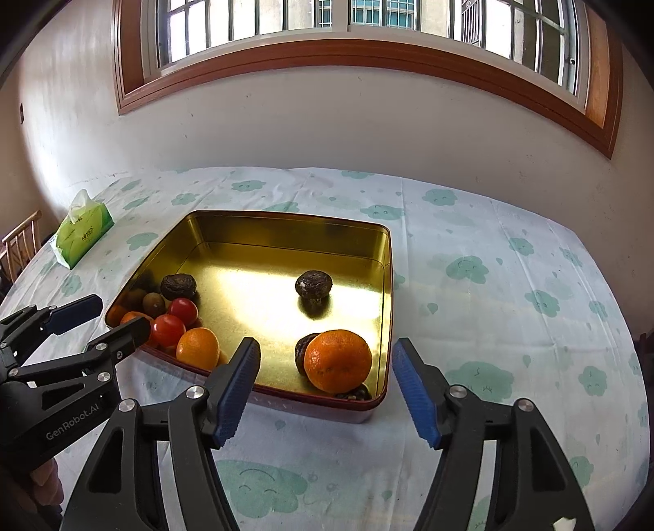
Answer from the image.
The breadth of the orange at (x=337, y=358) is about 4.1 cm.
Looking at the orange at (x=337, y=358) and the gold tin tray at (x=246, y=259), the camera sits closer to the orange.
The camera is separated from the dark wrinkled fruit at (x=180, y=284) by 21.8 cm.
